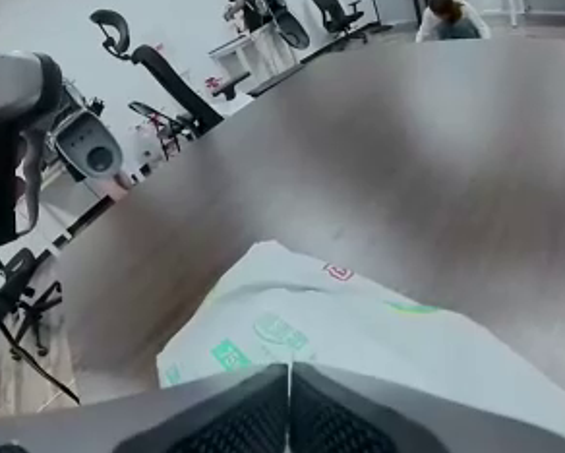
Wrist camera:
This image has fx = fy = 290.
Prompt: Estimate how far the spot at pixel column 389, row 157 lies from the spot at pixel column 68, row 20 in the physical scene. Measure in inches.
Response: It's about 133.7 in.

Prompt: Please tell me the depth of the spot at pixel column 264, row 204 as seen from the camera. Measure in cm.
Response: Roughly 30.7 cm.

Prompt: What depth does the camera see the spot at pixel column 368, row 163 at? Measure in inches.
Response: Somewhere near 11.3 in.

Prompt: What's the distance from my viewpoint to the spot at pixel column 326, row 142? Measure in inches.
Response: Roughly 14.0 in.

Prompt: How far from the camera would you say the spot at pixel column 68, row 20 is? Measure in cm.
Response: The camera is 209.2 cm from the spot at pixel column 68, row 20.

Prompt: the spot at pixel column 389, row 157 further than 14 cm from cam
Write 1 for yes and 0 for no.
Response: 1

